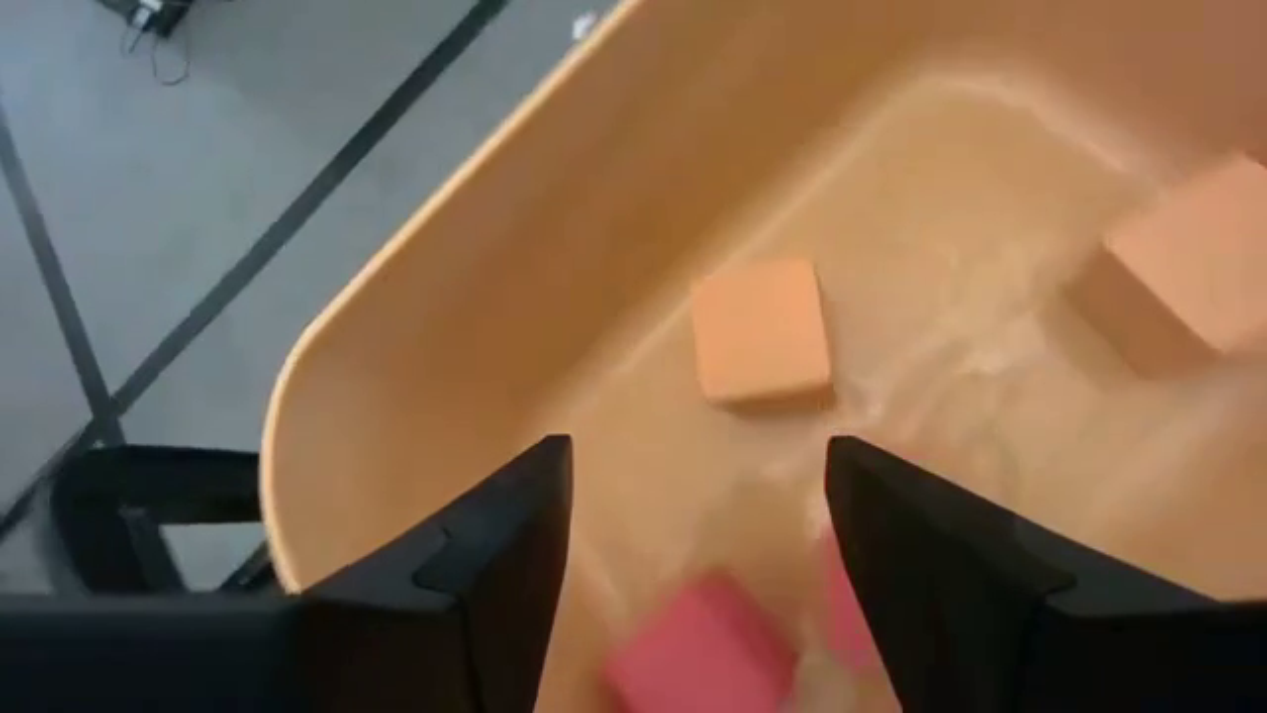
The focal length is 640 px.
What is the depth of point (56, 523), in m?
0.19
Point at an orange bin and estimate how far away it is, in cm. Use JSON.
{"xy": [917, 141], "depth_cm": 16.7}
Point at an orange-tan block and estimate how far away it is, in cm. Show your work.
Location: (1169, 290)
Edge pixels: (1160, 198), (1199, 366)
Span in the image = sqrt((1199 - 1160)^2 + (366 - 198)^2) = 172 px
Physical span: about 3.3 cm
Distance = focal length * physical span / span in the image = 640 * 3.3 / 172 = 12.3 cm
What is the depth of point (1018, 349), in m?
0.15
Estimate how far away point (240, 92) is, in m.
1.60
